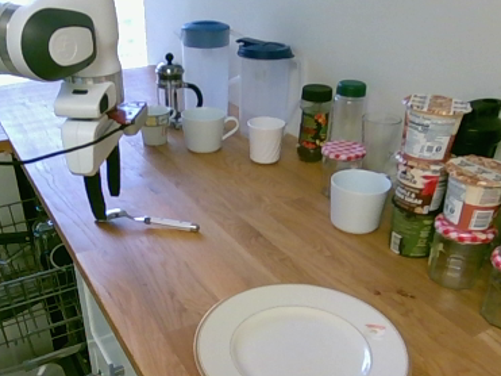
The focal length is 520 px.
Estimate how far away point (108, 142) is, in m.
0.793
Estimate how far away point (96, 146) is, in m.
0.745
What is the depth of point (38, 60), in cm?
62.5
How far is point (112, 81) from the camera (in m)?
0.736
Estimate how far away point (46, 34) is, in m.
0.615
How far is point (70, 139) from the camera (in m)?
0.714
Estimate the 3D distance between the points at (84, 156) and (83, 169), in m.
0.020
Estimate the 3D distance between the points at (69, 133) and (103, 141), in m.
0.068
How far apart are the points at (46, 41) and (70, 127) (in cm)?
12.3
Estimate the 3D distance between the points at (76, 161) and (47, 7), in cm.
19.5
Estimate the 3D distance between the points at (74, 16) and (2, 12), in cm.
8.8
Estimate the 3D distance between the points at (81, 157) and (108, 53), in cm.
14.8
